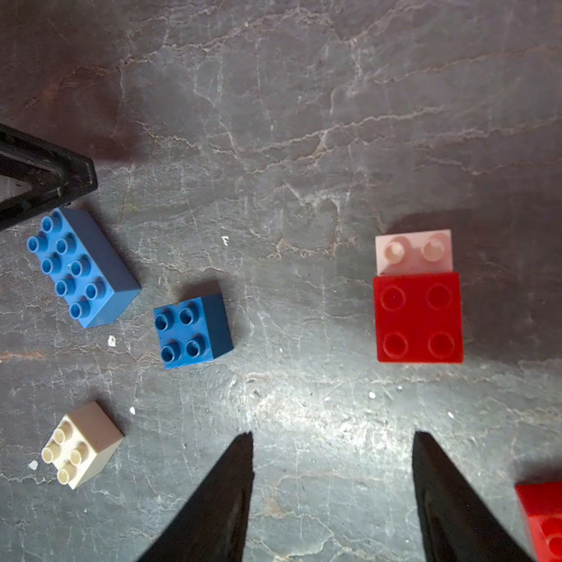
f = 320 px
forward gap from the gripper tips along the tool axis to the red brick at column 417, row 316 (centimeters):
3.7
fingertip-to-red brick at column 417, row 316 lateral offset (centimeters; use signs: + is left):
-3.3
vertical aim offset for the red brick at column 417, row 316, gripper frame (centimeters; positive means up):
+2.2
